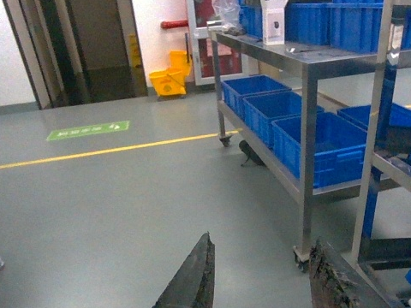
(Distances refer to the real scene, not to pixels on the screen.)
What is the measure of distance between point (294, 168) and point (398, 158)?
603 mm

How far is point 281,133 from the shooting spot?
1545 mm

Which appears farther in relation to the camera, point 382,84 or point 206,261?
point 382,84

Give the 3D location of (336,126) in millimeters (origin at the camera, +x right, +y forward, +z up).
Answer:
(634, 1638, 135)

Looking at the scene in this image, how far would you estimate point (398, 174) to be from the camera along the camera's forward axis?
84.2 centimetres

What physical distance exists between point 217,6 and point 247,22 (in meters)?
0.208

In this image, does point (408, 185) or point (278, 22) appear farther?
point (278, 22)

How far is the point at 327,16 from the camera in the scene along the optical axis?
1.452 m

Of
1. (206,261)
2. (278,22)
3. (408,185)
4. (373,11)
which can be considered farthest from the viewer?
(278,22)

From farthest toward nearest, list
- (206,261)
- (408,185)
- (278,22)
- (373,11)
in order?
1. (278,22)
2. (373,11)
3. (408,185)
4. (206,261)

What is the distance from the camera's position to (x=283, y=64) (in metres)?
1.292

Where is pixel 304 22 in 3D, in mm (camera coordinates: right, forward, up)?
(457, 1582, 612)

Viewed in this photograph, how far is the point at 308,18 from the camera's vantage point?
1.545 meters

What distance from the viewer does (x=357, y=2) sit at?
1249 millimetres

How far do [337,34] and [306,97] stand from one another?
453 millimetres

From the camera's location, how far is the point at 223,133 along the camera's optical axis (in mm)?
2752

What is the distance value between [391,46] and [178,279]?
94.1 cm

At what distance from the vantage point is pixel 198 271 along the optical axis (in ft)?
0.265

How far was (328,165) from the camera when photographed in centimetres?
130.0

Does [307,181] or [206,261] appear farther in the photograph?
[307,181]

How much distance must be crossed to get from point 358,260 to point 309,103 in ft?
1.815

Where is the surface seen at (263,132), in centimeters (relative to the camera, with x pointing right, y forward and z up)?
(30.5, 180.8, 11.4)

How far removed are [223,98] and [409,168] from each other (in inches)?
72.85
